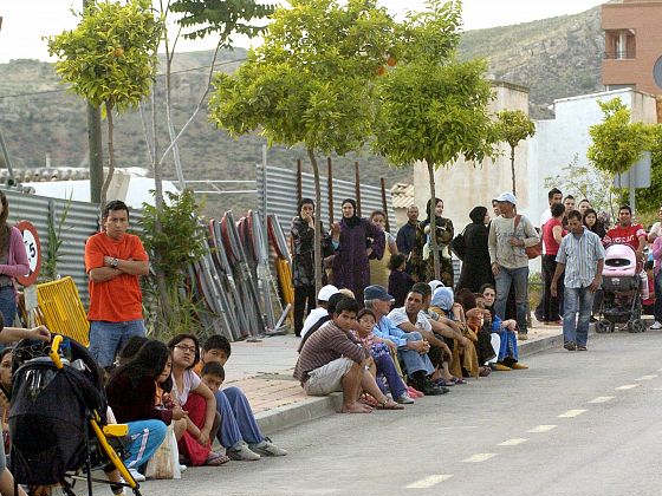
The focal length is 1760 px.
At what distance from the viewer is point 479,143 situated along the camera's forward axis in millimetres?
24679

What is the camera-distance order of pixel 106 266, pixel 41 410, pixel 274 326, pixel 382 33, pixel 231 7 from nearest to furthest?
1. pixel 41 410
2. pixel 106 266
3. pixel 382 33
4. pixel 274 326
5. pixel 231 7

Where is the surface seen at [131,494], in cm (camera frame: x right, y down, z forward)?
(-125, 155, 1108)

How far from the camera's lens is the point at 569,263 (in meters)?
24.5

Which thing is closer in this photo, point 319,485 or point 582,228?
point 319,485

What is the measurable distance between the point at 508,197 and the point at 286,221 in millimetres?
5847

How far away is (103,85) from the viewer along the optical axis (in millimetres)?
19348

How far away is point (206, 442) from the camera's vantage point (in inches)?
507

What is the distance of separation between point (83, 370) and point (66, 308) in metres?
11.0

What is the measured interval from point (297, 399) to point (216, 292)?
8.11 meters

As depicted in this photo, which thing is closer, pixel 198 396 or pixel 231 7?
pixel 198 396

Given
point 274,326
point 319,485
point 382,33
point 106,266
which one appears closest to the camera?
point 319,485

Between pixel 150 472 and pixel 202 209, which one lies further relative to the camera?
pixel 202 209

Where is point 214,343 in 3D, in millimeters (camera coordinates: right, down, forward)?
(-901, 736, 13623)

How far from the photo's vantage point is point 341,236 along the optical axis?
77.8 ft

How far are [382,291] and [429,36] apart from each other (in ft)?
22.8

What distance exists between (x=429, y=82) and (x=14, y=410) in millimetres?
15504

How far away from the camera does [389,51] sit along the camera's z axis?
71.3 feet

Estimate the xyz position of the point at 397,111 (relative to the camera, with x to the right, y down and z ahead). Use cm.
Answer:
(92, -188, 2422)

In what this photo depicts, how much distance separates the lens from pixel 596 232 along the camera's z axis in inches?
1130

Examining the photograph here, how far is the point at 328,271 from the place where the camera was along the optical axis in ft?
81.5

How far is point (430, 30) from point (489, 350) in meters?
5.16

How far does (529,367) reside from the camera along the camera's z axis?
21519mm
